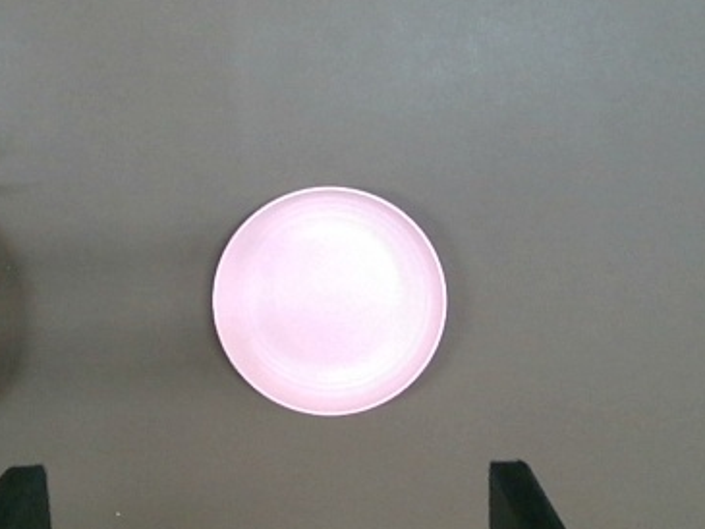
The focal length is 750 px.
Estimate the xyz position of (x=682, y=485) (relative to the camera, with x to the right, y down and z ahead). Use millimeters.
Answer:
(293, 195, 692)

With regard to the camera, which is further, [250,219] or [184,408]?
[184,408]

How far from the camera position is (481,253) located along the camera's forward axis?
2.135 ft

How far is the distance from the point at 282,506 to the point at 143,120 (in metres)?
0.366

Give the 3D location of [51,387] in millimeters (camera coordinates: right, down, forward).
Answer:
(-270, 109, 666)

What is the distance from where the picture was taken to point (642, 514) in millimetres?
696

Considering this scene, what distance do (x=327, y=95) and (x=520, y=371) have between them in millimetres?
293

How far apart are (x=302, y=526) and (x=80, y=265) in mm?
308

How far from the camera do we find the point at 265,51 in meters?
0.616

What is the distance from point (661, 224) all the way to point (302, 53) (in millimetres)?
340

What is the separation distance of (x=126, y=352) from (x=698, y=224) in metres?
0.508

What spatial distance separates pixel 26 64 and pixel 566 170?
1.543 ft

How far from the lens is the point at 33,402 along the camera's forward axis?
0.669 metres

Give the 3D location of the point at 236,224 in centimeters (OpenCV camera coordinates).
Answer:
(-10.0, -3.5, 64.2)

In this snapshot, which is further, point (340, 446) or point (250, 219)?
point (340, 446)

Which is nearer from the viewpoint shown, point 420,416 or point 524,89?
point 524,89

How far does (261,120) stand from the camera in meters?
0.627

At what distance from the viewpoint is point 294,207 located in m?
0.630

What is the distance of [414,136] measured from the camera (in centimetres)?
63.2

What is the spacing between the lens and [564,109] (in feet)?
2.066

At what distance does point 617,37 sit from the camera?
2.033 feet
